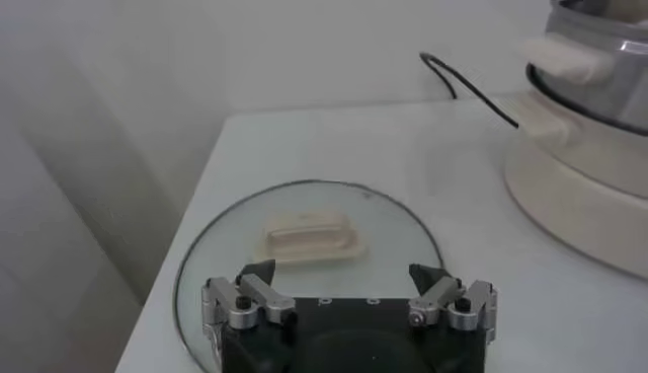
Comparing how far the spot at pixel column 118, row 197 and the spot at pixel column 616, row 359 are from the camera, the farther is the spot at pixel column 118, row 197.
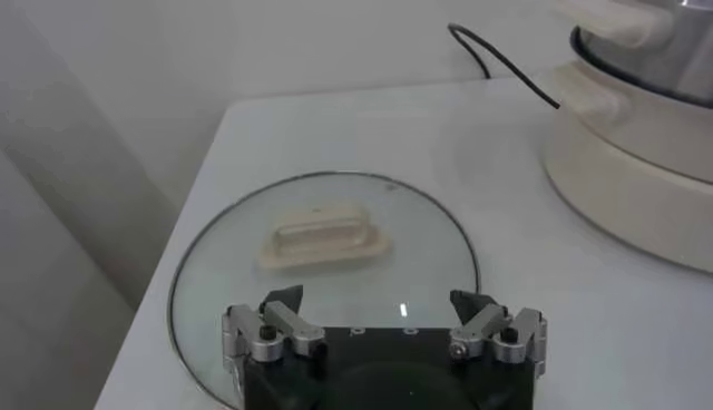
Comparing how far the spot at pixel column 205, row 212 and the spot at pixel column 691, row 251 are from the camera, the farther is the spot at pixel column 205, row 212.
